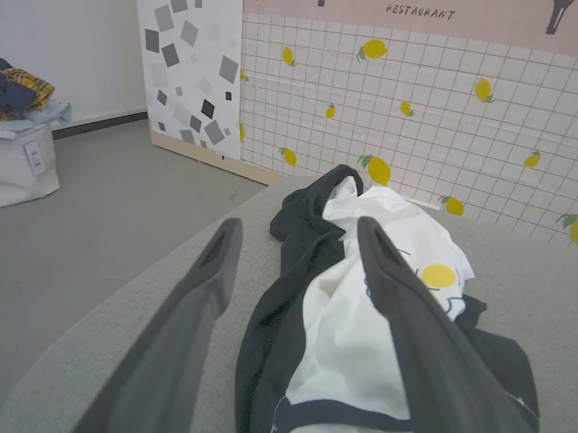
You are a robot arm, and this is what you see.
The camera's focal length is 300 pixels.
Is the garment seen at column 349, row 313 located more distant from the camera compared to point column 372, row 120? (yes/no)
no
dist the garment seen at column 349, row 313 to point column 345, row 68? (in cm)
89.1 cm
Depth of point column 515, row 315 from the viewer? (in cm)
28.8 cm
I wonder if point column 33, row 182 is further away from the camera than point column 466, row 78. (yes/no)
yes
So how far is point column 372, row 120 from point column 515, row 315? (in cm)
77.7 cm
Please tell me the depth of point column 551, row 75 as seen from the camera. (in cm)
69.5 cm
